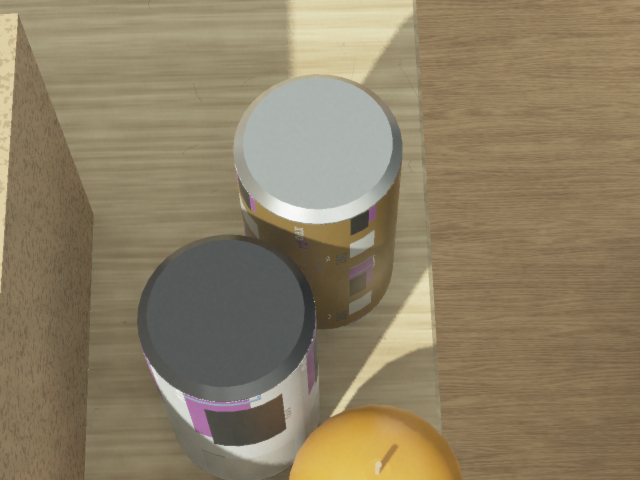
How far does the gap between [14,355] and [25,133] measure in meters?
0.086

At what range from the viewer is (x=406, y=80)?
2.261ft

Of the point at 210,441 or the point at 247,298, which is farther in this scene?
the point at 210,441

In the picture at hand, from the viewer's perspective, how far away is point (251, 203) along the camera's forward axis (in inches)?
21.26

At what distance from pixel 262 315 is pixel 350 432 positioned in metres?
0.073

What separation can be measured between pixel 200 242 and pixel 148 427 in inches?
5.12

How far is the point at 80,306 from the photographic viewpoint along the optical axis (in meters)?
0.615

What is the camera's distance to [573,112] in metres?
1.526

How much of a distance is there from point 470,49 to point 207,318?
110.2cm

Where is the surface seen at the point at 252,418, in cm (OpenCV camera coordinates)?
(-2.5, 6.7, 52.1)

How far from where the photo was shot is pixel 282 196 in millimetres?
527

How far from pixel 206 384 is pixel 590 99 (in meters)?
1.109

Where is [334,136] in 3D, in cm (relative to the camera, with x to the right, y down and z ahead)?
(0.6, -4.0, 53.8)

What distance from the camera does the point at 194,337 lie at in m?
0.504

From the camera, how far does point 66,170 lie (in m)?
0.593

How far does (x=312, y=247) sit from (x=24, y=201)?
0.114 metres

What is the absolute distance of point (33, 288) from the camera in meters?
0.515

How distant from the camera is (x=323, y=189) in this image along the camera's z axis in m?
0.528

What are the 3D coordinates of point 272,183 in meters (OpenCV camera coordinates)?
(-0.018, -0.022, 0.530)
